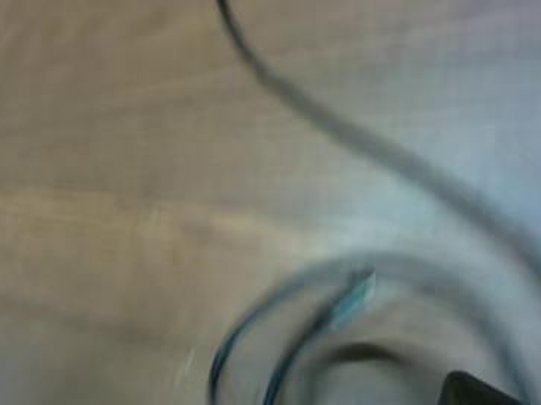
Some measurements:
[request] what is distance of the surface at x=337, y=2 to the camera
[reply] Approximately 0.268 metres.
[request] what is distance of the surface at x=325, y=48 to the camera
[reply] Approximately 0.266 metres.
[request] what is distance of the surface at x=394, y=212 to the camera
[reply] Approximately 0.245 metres.
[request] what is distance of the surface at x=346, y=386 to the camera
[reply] Approximately 0.240 metres.
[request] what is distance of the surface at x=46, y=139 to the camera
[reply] Approximately 0.316 metres.
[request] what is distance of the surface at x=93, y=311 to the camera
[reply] Approximately 0.287 metres.
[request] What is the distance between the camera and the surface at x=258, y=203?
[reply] Close to 0.266 metres.
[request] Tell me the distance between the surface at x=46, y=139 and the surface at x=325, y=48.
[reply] I get 0.192 metres.
